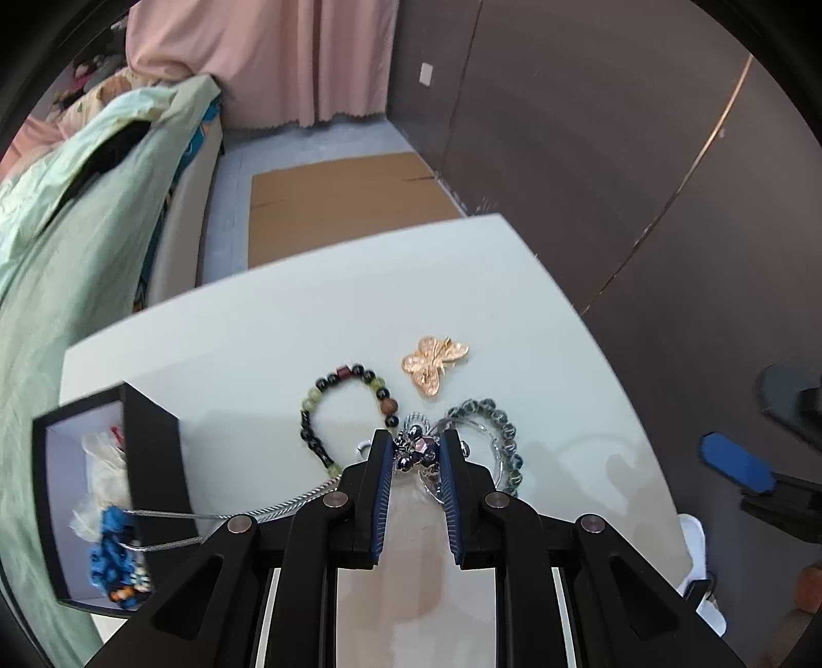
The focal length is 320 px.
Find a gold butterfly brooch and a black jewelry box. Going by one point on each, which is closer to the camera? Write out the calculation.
Gold butterfly brooch: pixel (432, 355), depth: about 19.2 cm
Black jewelry box: pixel (155, 471), depth: about 11.0 cm
Compare the depths: 11.0 < 19.2
Closer to the camera: black jewelry box
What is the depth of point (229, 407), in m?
0.165
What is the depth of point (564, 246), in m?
0.601
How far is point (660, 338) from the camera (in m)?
0.429
